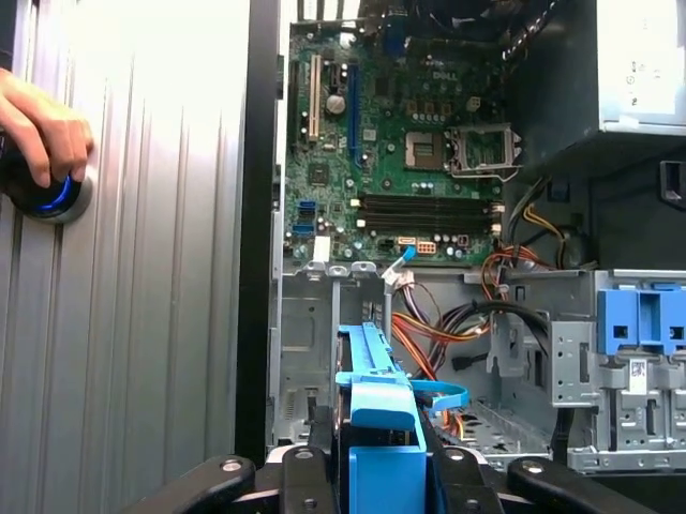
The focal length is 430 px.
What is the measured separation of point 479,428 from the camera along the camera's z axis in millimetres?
374

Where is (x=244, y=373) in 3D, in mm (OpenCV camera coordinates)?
(-62, 70, 267)

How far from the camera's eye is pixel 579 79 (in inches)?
13.36

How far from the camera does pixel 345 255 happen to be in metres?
0.43

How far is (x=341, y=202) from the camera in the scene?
1.434 ft

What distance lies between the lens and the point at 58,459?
0.42 metres

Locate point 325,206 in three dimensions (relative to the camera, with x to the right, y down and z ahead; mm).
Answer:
(-18, -58, 435)

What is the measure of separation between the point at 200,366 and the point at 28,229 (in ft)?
0.73

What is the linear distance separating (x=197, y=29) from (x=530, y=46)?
346mm

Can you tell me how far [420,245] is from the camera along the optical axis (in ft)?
1.42

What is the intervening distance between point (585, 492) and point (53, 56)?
1.841 ft

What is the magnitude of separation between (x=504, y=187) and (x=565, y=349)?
8.67 inches

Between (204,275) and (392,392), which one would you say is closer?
(392,392)

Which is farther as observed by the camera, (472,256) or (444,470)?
(472,256)

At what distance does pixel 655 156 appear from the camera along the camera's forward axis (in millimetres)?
366

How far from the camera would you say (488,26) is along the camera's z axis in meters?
0.39

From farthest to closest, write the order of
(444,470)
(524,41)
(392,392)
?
(524,41)
(392,392)
(444,470)

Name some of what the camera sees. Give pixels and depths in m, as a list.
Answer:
- blue-lit knob [49, 197]: 0.400 m
